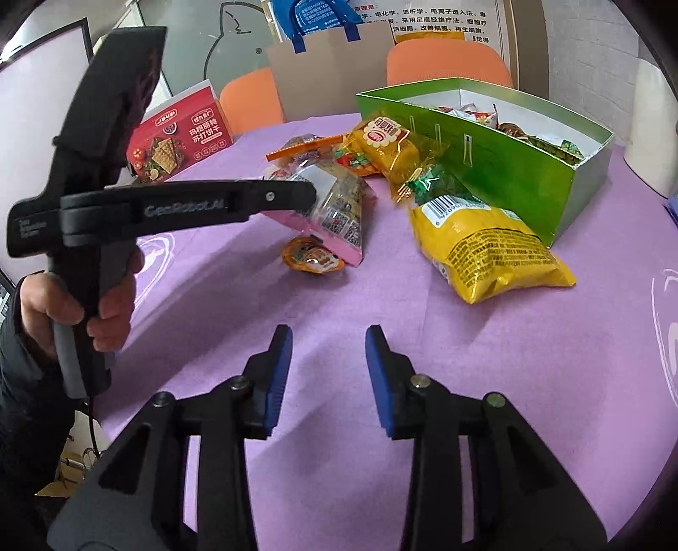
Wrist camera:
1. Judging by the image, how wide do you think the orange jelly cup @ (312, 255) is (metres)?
0.021 metres wide.
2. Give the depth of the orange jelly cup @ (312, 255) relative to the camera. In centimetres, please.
Its depth is about 17.3 centimetres.
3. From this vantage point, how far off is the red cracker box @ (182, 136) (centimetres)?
I'd estimate 43.8 centimetres.
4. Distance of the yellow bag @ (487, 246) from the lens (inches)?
The yellow bag @ (487, 246) sits about 4.3 inches away.
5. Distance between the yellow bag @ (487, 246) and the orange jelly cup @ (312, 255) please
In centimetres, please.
That's roughly 10.8 centimetres.
